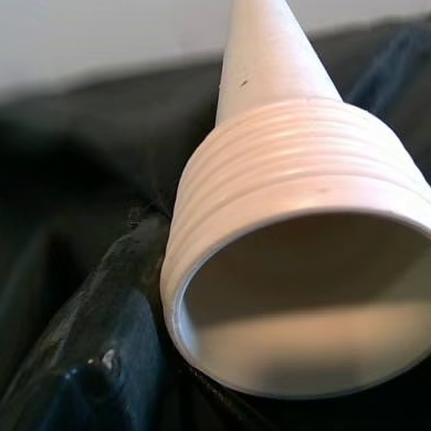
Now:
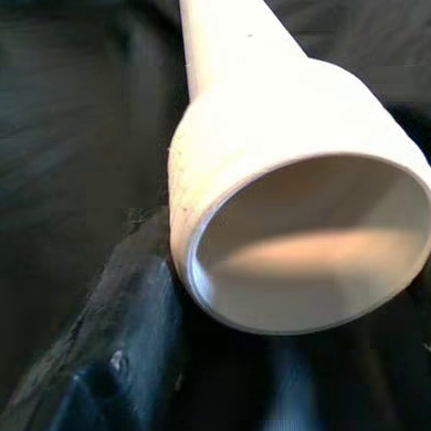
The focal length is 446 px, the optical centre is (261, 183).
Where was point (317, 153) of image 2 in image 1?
moved
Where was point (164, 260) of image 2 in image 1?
on the gripper
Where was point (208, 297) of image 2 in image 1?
on the gripper
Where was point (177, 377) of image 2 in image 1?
on the gripper
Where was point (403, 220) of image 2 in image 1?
moved
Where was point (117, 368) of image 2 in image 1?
on the gripper
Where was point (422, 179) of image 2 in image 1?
moved
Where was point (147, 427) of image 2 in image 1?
on the gripper
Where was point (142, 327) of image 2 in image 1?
on the gripper
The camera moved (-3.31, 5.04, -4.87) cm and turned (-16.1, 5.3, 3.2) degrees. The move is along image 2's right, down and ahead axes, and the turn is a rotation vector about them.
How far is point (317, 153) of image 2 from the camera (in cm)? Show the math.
Match in image 1: it moved, so can't triangulate
Depth ≈ 6.1 cm
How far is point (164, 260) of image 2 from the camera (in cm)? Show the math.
Match in image 1: it moves with the camera, so can't triangulate
Depth ≈ 6.9 cm
